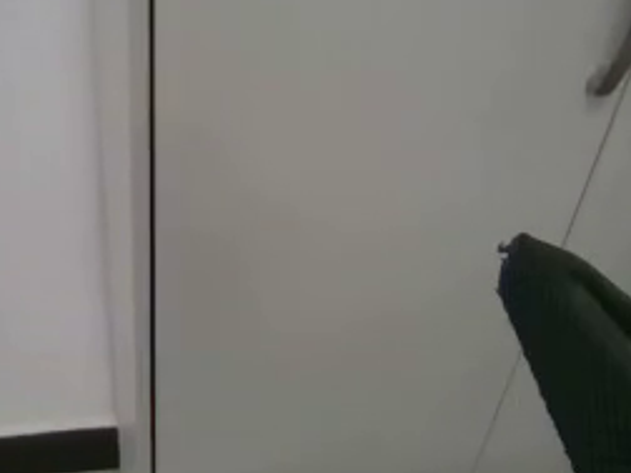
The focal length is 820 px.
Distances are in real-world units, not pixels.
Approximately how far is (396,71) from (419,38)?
0.056 ft

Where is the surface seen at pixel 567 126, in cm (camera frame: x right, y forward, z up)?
(12.4, 45.7, 5.5)

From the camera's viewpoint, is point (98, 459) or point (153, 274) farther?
point (98, 459)

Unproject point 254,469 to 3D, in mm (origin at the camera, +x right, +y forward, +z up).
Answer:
(-43, 557, -160)

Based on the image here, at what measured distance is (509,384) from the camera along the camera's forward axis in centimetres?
57.6

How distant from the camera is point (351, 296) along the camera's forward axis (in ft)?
1.583

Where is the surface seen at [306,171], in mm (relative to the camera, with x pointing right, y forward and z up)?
(-7, 418, 32)

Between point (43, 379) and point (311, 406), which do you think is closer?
point (311, 406)

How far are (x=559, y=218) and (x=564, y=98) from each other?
77mm

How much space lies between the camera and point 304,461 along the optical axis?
22.37 inches

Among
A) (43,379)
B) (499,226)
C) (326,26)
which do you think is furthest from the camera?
(43,379)

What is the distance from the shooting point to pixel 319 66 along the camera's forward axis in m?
0.385

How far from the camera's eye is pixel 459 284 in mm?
503

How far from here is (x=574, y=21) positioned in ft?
1.380

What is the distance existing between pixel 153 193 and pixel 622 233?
279mm

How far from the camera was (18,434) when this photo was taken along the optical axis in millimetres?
819

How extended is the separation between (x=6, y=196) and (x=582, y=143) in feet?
1.451

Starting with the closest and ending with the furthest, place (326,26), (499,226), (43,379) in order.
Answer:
(326,26) → (499,226) → (43,379)

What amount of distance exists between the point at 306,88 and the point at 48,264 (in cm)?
40.9

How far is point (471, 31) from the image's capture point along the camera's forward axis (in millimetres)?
404

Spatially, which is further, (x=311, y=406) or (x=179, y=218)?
(x=311, y=406)

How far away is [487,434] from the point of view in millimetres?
610

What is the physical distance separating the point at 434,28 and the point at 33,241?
43.3 centimetres
